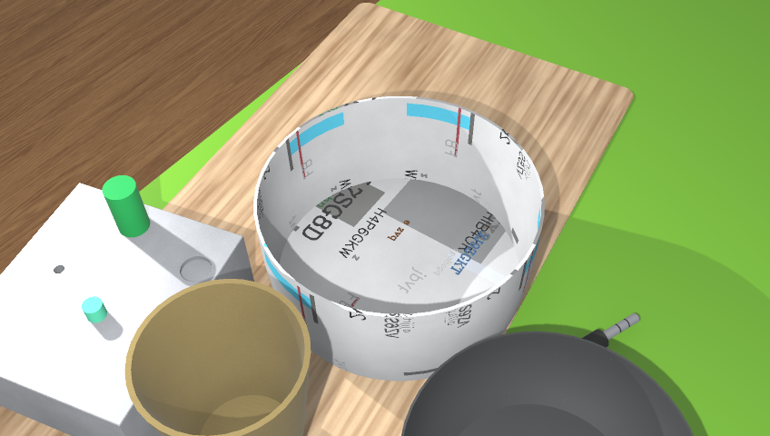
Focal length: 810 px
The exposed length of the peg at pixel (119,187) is 4 cm.
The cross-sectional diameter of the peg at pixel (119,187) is 2 cm.
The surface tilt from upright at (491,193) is 5°.
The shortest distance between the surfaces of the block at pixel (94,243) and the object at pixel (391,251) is 1 cm.
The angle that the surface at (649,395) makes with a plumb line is 8°.
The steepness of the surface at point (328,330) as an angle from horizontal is 88°.
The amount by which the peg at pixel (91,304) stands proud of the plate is 1 cm.
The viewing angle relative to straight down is 39°.
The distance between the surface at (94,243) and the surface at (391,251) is 20 cm.
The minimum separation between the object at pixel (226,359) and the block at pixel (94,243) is 1 cm.
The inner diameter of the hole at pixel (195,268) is 2 cm.
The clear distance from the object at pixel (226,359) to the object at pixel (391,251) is 2 cm.
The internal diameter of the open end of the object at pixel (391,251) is 17 cm.
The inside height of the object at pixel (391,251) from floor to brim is 8 cm.
